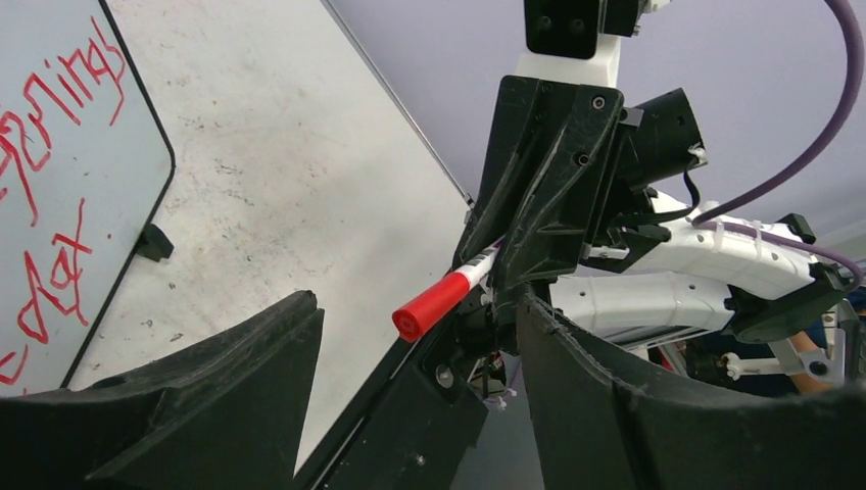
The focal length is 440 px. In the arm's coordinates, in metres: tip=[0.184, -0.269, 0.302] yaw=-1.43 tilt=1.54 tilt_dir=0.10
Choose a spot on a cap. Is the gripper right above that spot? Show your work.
Cap: pixel (437, 304)
Going straight down, the gripper lands at: (415, 300)
Error right in the picture: about 0.008 m
Error up in the picture: about 0.002 m
Picture right, in the arm's axes = (cos(yaw), sin(yaw)) = (cos(-1.43), sin(-1.43)) = (0.140, -0.990)
Picture up, in the arm's axes = (-sin(yaw), cos(yaw)) = (0.990, 0.140)
Move = error right * picture right + error up * picture up = 0.008 * (0.140, -0.990) + 0.002 * (0.990, 0.140) = (0.003, -0.008) m
Target = tip + move = (0.184, -0.269) + (0.003, -0.008) = (0.187, -0.277) m
Length of the move = sqrt(0.003^2 + (-0.008)^2) = 0.009 m
Lined up (within 0.02 m)? 0.009 < 0.02, so yes
